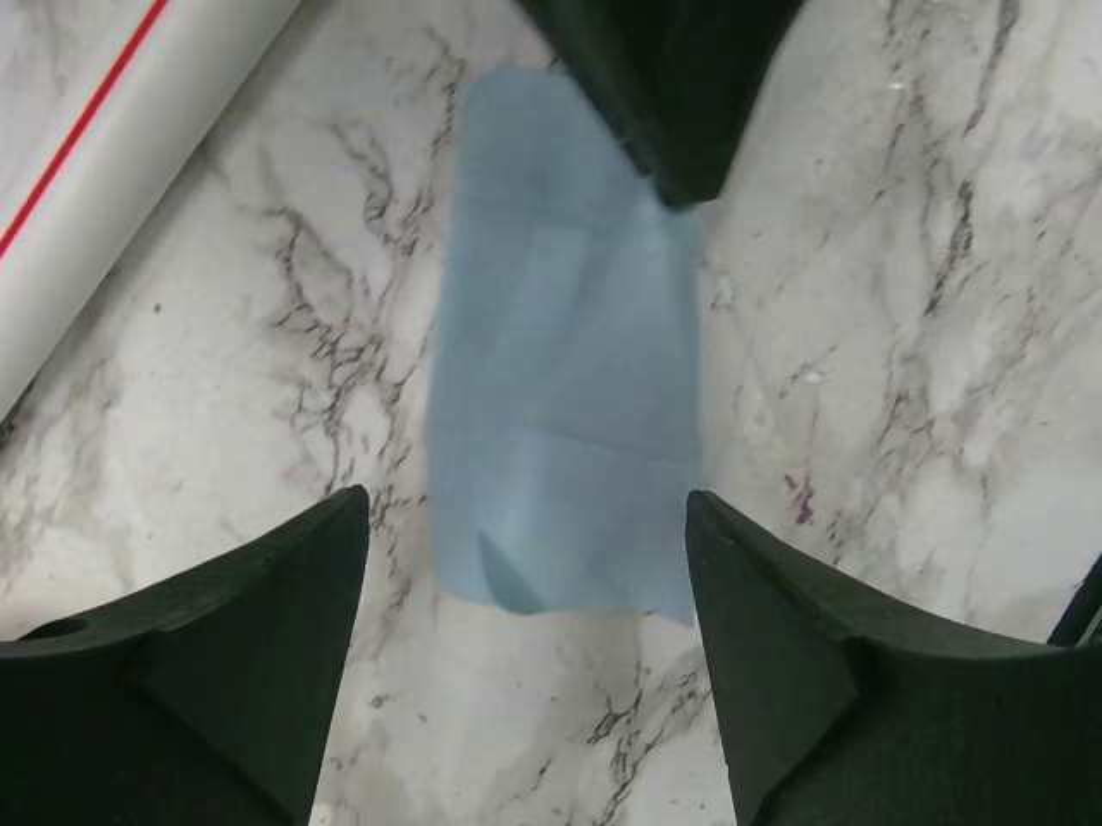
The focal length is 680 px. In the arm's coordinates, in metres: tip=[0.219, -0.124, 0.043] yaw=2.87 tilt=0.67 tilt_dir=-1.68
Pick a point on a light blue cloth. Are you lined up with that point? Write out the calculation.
Light blue cloth: at (563, 429)
Going straight down, the gripper lands at: (546, 466)
Gap right in the image ≈ 0.005 m
Gap up in the image ≈ 0.011 m
Image right, in the arm's axes = (cos(yaw), sin(yaw)) = (cos(2.87), sin(2.87)) = (-0.963, 0.268)
Image up, in the arm's axes = (-sin(yaw), cos(yaw)) = (-0.268, -0.963)
Move = gap right × image right + gap up × image up = 0.005 × (-0.963, 0.268) + 0.011 × (-0.268, -0.963) = (-0.008, -0.009) m
Target = tip + move = (0.219, -0.124) + (-0.008, -0.009) = (0.211, -0.133) m
Length of the move = √((-0.008)² + (-0.009)²) = 0.012 m
Lined up (within 0.02 m)? 0.012 < 0.02, so yes
